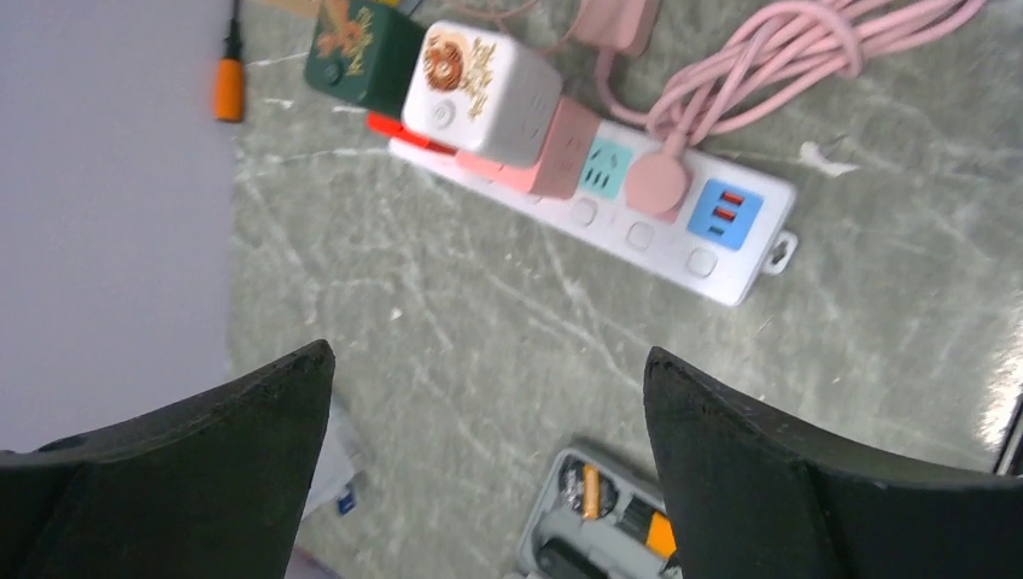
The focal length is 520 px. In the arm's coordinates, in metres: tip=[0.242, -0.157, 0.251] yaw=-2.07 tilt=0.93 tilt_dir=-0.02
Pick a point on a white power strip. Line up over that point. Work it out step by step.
White power strip: pixel (708, 252)
Where the gripper would land: (690, 289)
Gap right in the picture ~ 0.017 m
Gap up in the picture ~ 0.027 m
Picture right, in the arm's axes = (cos(yaw), sin(yaw)) = (cos(-2.07), sin(-2.07)) = (-0.479, -0.878)
Picture up, in the arm's axes = (-sin(yaw), cos(yaw)) = (0.878, -0.479)
Move = gap right * picture right + gap up * picture up = 0.017 * (-0.479, -0.878) + 0.027 * (0.878, -0.479) = (0.016, -0.028) m
Target = tip + move = (0.242, -0.157) + (0.016, -0.028) = (0.258, -0.185) m
Length of the move = sqrt(0.016**2 + (-0.028)**2) = 0.032 m
Lined up before moving (within 0.02 m)? 0.032 >= 0.02, so no
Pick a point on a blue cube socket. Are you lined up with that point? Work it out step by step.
Blue cube socket: pixel (730, 205)
Where the gripper would land: (690, 289)
Gap right in the picture ~ 0.028 m
Gap up in the picture ~ 0.054 m
Picture right, in the arm's axes = (cos(yaw), sin(yaw)) = (cos(-2.07), sin(-2.07)) = (-0.479, -0.878)
Picture up, in the arm's axes = (-sin(yaw), cos(yaw)) = (0.878, -0.479)
Move = gap right * picture right + gap up * picture up = 0.028 * (-0.479, -0.878) + 0.054 * (0.878, -0.479) = (0.034, -0.050) m
Target = tip + move = (0.242, -0.157) + (0.034, -0.050) = (0.276, -0.207) m
Length of the move = sqrt(0.034**2 + (-0.050)**2) = 0.060 m
Lined up (within 0.02 m)? 0.060 >= 0.02, so no
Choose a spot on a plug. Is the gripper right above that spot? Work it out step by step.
Plug: pixel (484, 91)
Where the gripper would land: (690, 289)
Gap right in the picture ~ -0.063 m
Gap up in the picture ~ 0.103 m
Picture right, in the arm's axes = (cos(yaw), sin(yaw)) = (cos(-2.07), sin(-2.07)) = (-0.479, -0.878)
Picture up, in the arm's axes = (-sin(yaw), cos(yaw)) = (0.878, -0.479)
Move = gap right * picture right + gap up * picture up = -0.063 * (-0.479, -0.878) + 0.103 * (0.878, -0.479) = (0.121, 0.006) m
Target = tip + move = (0.242, -0.157) + (0.121, 0.006) = (0.363, -0.151) m
Length of the move = sqrt(0.121**2 + 0.006**2) = 0.121 m
Lined up (within 0.02 m)? 0.121 >= 0.02, so no
